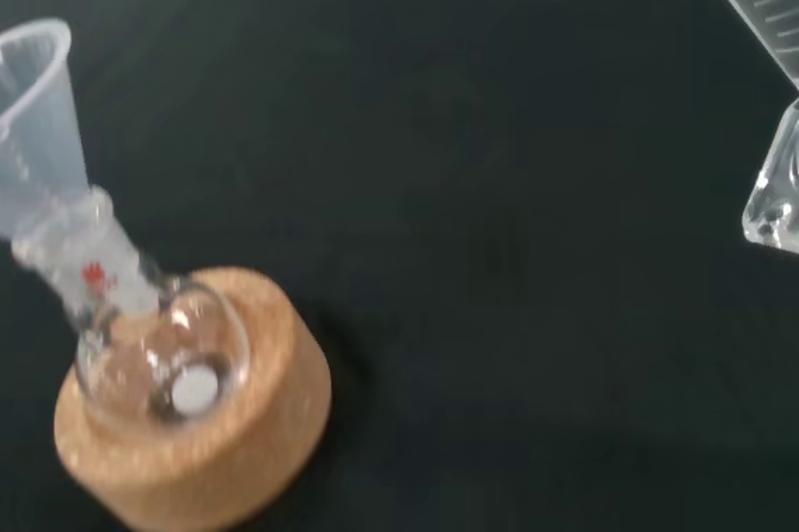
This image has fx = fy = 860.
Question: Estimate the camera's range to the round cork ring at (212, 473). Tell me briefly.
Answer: Roughly 234 millimeters.

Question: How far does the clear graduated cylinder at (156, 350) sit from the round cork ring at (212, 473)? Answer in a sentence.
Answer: They're about 37 millimeters apart.

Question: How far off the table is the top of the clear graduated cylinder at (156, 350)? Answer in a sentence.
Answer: It reaches 96 millimeters.

